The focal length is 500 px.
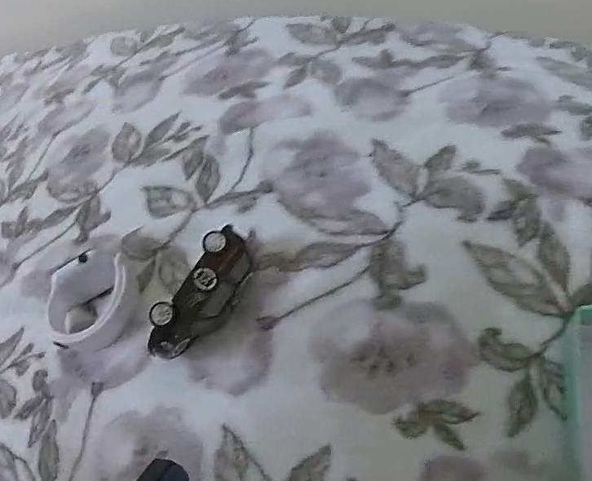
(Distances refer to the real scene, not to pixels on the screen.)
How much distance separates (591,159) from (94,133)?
367 mm

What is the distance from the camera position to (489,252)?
0.789 feet

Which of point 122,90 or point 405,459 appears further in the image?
point 122,90

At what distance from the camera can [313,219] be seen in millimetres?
277

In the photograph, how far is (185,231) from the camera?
29.4 centimetres

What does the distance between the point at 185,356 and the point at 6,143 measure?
1.106ft

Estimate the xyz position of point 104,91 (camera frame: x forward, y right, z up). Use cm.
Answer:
(42.7, -17.9, 13.9)

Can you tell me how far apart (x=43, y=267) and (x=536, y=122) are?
33.4cm

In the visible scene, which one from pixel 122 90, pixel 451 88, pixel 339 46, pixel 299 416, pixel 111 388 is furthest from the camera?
pixel 122 90

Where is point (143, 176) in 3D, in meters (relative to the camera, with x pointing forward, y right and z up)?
(0.336, -0.106, 0.046)

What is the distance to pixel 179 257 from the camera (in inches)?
11.17

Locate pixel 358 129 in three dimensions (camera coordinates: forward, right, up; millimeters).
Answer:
(314, 38, 71)

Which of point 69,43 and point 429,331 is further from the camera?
point 69,43

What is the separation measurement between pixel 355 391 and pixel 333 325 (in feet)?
0.12

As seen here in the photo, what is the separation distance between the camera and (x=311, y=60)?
0.38m

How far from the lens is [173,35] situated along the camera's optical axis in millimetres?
461

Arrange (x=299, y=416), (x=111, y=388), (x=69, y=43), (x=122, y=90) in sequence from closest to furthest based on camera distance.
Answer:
1. (x=299, y=416)
2. (x=111, y=388)
3. (x=122, y=90)
4. (x=69, y=43)

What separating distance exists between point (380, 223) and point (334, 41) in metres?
0.20

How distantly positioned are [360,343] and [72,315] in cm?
17.4

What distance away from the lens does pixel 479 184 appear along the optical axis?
0.27 m

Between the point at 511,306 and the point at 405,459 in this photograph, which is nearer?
the point at 405,459

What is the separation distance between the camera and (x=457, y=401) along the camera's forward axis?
20.0 cm

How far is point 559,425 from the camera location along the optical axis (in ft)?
0.60
